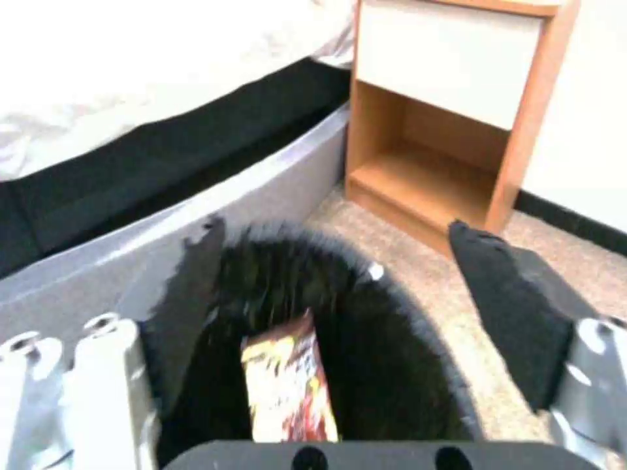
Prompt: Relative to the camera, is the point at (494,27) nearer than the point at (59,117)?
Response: No.

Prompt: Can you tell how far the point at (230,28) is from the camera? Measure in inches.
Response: About 20.9 inches.

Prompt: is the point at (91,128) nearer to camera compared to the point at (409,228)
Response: Yes.

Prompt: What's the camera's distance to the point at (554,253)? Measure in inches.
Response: About 32.1 inches.

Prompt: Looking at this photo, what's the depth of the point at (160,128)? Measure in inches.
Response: About 20.3 inches.

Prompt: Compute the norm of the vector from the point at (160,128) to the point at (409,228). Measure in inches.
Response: About 24.1 inches.

